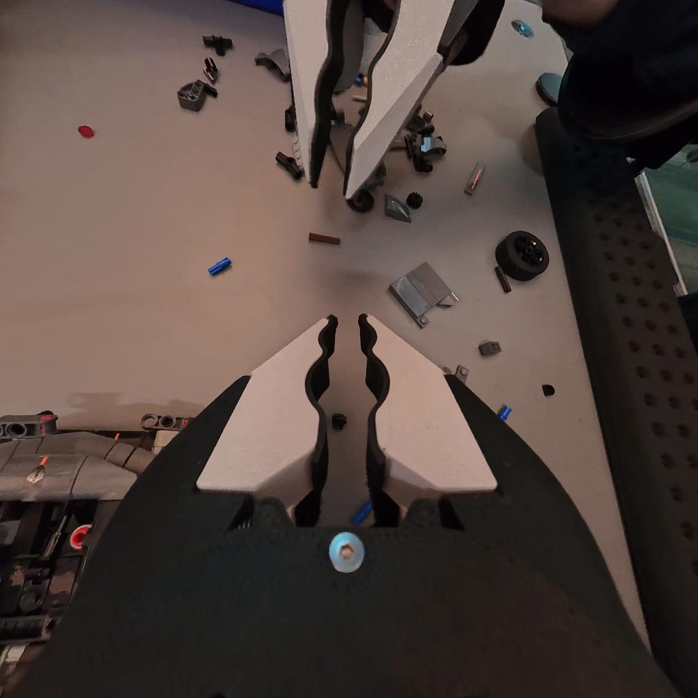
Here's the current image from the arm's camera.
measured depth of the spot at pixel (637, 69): 21.2 centimeters
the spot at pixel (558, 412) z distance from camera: 22.5 centimeters
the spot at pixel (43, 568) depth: 10.9 centimeters
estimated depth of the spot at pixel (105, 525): 10.2 centimeters
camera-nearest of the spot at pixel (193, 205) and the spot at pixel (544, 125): the spot at pixel (193, 205)
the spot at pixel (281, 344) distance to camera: 19.3 centimeters
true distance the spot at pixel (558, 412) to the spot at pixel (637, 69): 25.6 centimeters
